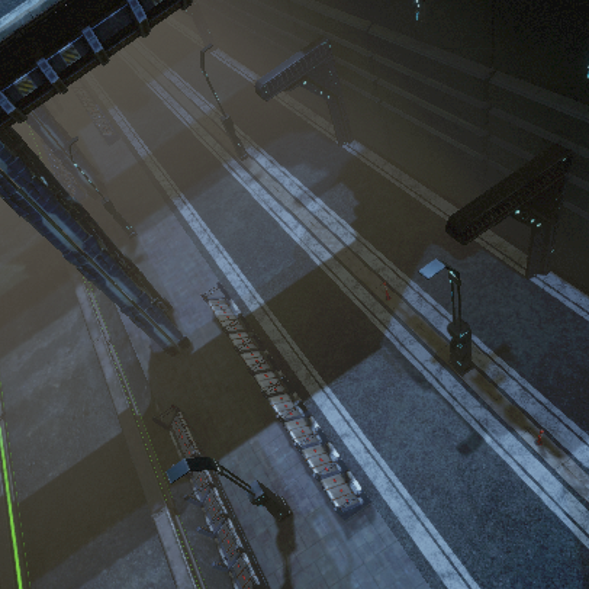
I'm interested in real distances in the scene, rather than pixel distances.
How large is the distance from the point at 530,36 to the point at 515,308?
25.8 ft

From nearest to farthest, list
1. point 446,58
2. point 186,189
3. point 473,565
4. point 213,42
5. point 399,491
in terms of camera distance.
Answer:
1. point 473,565
2. point 399,491
3. point 446,58
4. point 186,189
5. point 213,42

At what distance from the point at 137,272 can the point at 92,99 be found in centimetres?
2273

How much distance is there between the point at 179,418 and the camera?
53.5 ft

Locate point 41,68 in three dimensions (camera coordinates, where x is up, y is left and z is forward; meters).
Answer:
(5.41, 6.22, 11.91)

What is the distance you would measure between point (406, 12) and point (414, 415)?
12.9m

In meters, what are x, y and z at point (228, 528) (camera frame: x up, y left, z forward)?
(-7.19, 2.03, 13.28)

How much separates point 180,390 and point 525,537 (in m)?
13.0

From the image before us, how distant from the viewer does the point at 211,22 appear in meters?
35.2

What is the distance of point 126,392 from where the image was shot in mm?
20584

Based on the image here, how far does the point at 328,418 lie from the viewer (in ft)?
51.9

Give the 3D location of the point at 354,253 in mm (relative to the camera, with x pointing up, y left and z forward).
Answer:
(1599, -2493, 20149)

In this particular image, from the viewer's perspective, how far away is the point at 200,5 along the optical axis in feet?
112

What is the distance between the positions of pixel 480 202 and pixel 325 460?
8799mm

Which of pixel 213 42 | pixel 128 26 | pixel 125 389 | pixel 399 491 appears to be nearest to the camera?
pixel 128 26

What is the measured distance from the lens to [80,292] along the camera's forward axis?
25.3 metres

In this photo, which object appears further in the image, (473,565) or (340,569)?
(340,569)

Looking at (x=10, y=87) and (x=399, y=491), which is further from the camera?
(x=399, y=491)

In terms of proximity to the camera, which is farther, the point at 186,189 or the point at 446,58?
the point at 186,189

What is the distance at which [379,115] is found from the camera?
21.1 meters

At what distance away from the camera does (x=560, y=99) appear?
1293 centimetres

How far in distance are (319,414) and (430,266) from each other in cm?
712

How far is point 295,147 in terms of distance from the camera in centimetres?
2609
